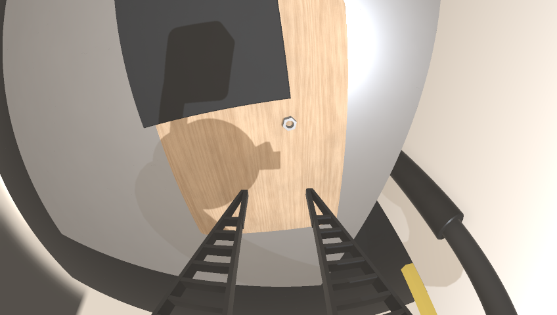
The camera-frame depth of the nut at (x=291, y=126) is 8.1 inches.
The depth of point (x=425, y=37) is 6.3 inches.
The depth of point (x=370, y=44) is 6.6 inches.
